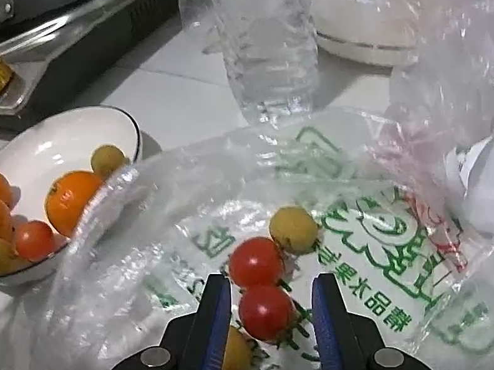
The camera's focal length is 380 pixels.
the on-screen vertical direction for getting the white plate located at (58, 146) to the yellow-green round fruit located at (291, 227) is down
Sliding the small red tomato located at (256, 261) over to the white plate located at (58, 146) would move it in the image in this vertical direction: up.
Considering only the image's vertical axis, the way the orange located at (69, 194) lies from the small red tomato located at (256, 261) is up.
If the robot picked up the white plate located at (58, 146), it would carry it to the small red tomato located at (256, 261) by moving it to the right in the frame.
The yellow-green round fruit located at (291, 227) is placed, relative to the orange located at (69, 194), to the right in this shot.
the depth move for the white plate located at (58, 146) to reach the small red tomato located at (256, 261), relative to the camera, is closer
